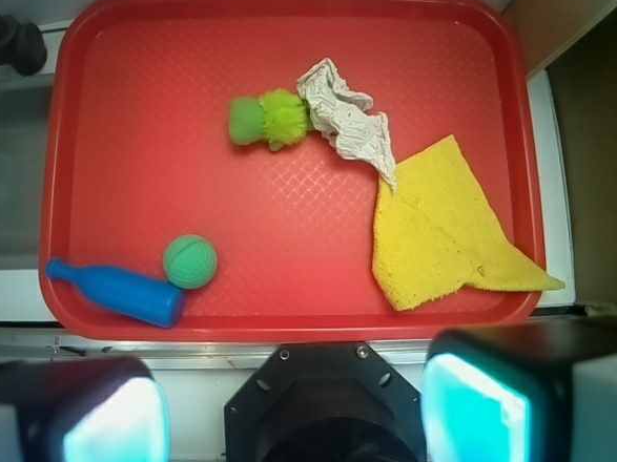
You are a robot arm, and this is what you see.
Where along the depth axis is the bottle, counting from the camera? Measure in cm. Approximately 24.3 cm.
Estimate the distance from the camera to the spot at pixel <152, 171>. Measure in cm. I'd estimate 28.5 cm.
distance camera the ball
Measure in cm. Estimated at 24.6 cm.
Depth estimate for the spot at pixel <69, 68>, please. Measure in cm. 28.1 cm, roughly.
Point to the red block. I don't see a red block.
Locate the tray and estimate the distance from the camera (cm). <293, 326>, 27.0 cm
